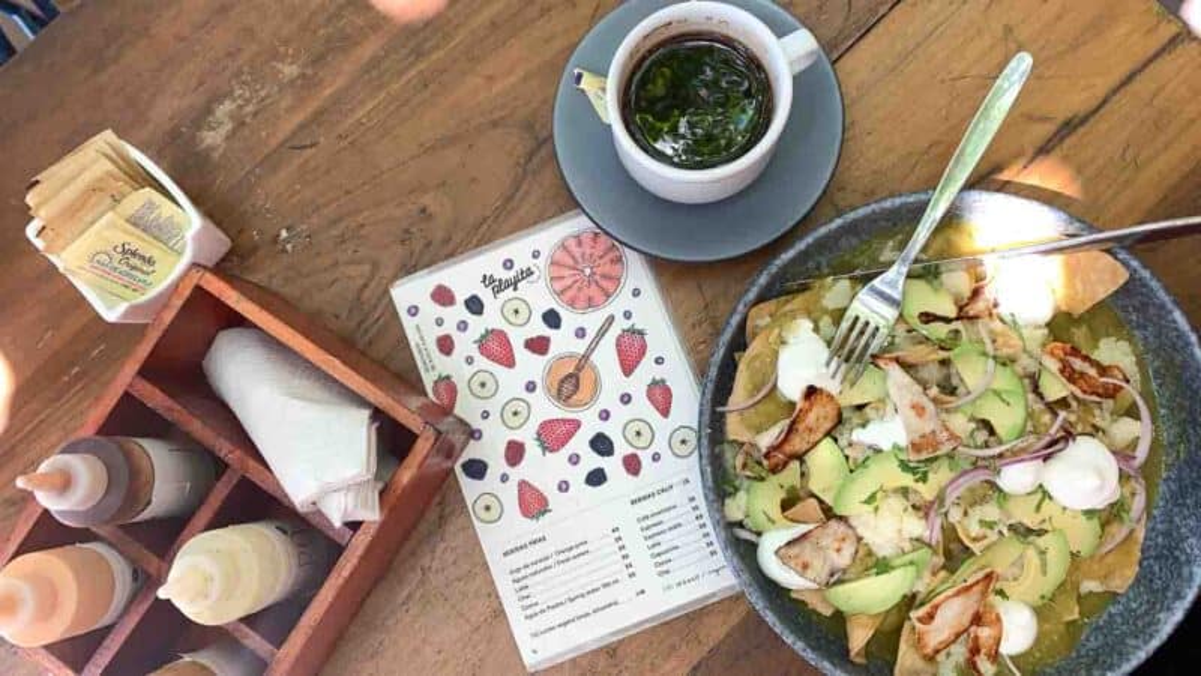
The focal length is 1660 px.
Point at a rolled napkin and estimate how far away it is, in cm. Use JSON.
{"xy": [301, 424], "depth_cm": 86.7}
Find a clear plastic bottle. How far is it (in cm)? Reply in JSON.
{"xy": [246, 570], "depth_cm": 84.5}
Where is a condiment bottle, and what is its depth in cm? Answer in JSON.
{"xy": [120, 481], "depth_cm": 84.9}
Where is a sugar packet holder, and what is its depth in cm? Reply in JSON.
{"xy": [192, 253], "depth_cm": 95.2}
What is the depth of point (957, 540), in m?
0.902
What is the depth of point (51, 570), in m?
0.837
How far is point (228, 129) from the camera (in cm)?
99.4
